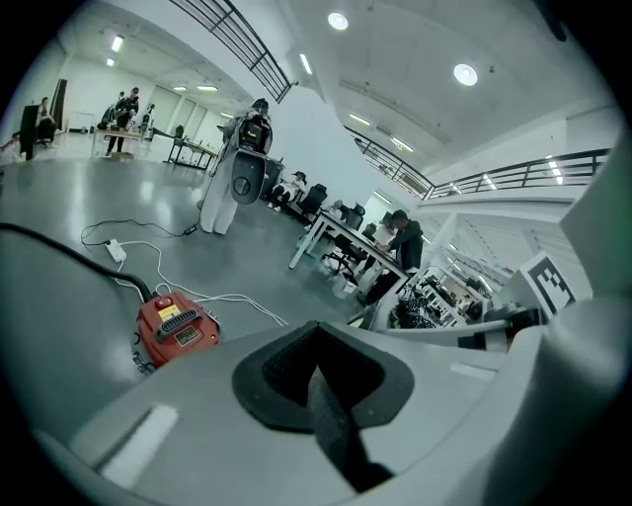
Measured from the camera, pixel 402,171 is 15 feet away.
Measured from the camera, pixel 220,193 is 4 feet away.
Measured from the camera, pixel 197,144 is 8 feet away.
